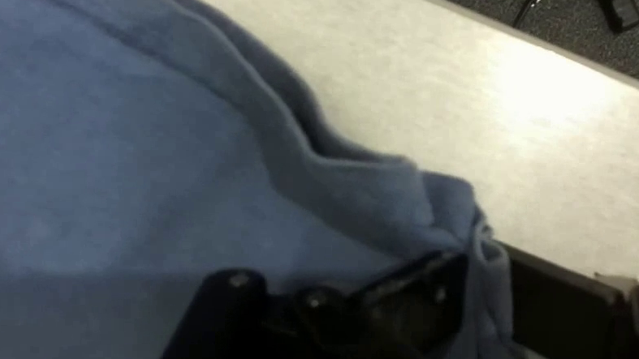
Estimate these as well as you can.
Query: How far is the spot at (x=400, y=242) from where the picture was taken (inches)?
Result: 6.0 inches
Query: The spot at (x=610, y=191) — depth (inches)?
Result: 6.2 inches
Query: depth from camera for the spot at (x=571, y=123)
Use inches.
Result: 6.3 inches
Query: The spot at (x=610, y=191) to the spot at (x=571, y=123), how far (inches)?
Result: 0.8 inches
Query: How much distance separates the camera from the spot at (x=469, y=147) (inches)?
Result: 6.4 inches
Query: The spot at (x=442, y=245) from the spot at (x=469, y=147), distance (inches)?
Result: 1.2 inches
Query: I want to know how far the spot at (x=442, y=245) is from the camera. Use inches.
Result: 5.9 inches
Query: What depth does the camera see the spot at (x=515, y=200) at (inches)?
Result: 6.3 inches
